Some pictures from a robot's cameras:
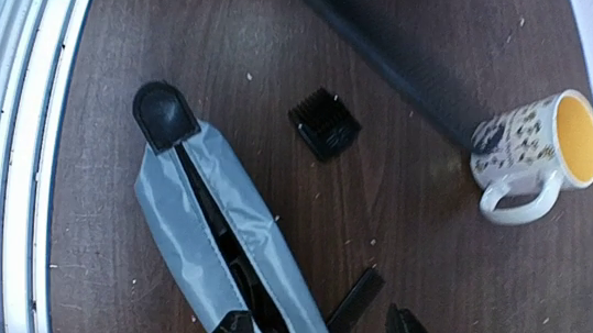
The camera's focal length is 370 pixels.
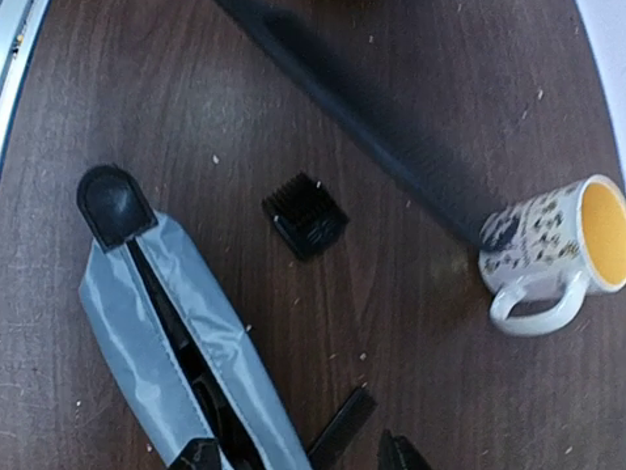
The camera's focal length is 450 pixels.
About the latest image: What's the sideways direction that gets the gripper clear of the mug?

left

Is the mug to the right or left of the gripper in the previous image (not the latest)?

right

